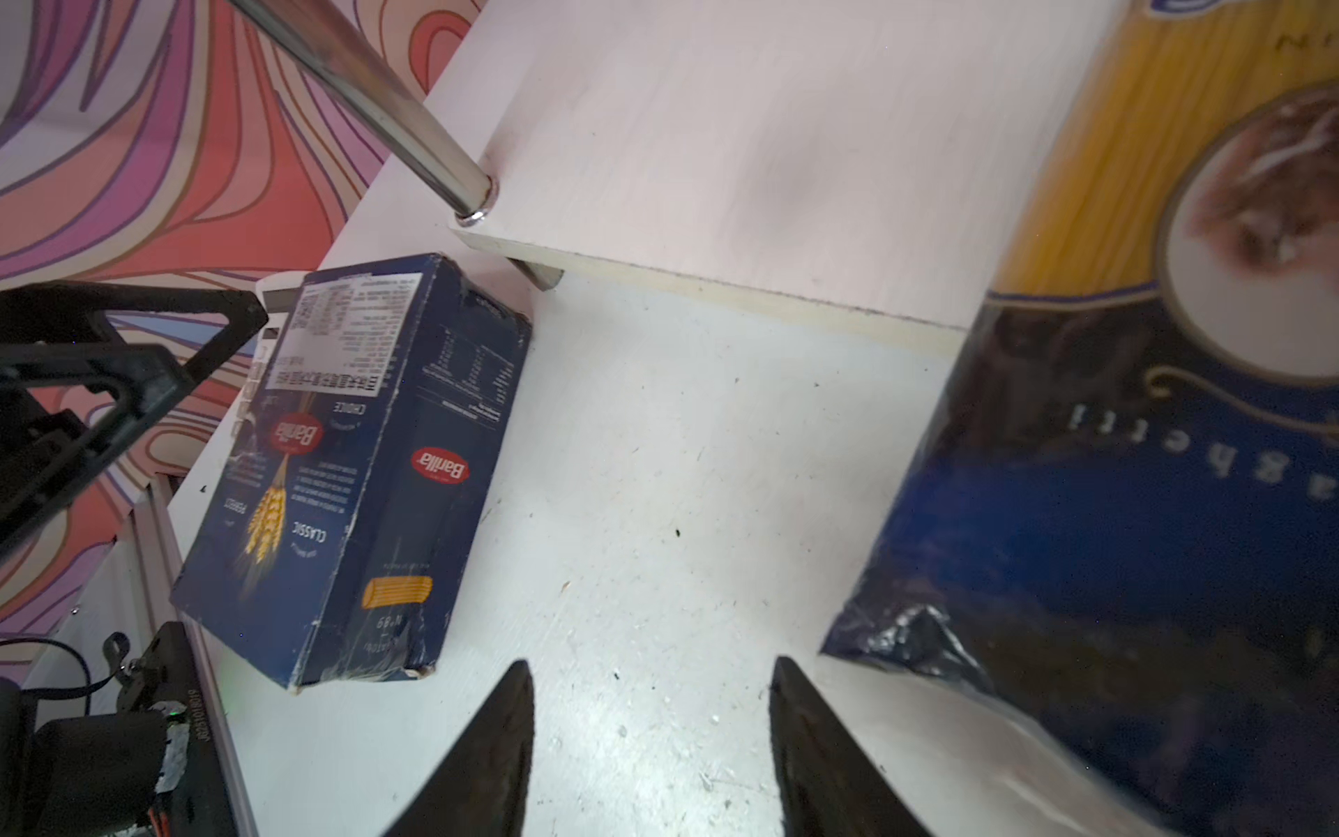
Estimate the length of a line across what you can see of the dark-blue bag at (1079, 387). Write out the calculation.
Actual size ≈ 14.5 cm
Opposite edges: (1079, 97), (1079, 773)
Apparent size = 773 − 97 = 676 px
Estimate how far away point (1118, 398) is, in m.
0.092
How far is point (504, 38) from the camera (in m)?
0.461
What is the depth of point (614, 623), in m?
0.209
